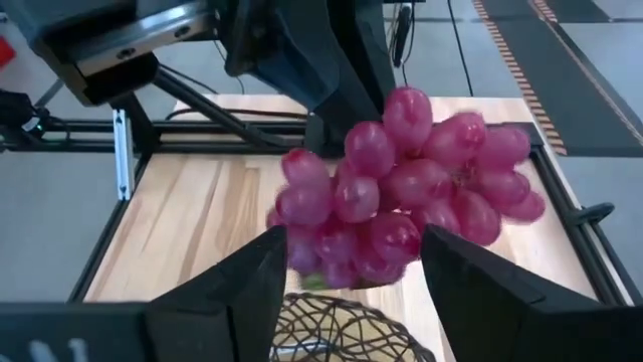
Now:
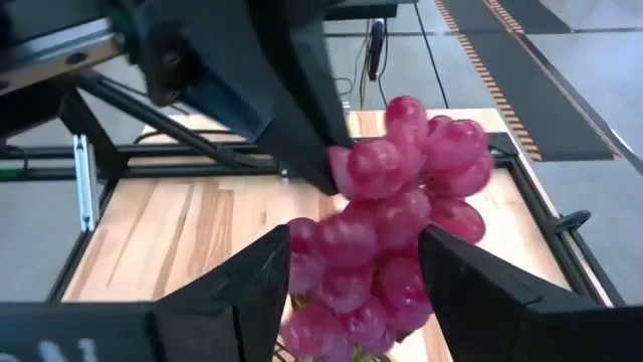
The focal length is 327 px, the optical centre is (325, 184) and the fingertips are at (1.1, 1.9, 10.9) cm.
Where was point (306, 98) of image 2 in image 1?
[366, 71]
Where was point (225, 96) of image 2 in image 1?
[292, 68]
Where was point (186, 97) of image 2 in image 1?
[257, 68]
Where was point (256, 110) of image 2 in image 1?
[323, 79]
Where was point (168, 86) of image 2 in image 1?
[247, 58]
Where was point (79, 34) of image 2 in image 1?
[185, 11]
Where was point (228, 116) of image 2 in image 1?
[292, 86]
